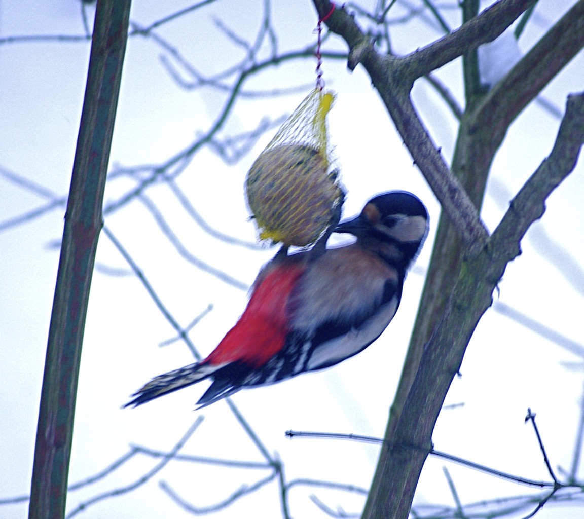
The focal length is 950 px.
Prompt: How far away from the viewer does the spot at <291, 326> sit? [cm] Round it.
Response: 67 centimeters, roughly.

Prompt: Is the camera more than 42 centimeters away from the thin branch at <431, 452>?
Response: yes

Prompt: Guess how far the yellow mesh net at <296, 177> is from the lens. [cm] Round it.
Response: 63 centimeters, roughly.

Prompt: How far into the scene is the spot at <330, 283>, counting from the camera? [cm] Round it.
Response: Approximately 69 centimeters.

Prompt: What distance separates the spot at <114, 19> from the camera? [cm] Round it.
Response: The spot at <114, 19> sits about 54 centimeters away.

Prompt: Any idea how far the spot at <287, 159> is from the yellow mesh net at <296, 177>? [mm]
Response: Best guess: 14 millimeters.

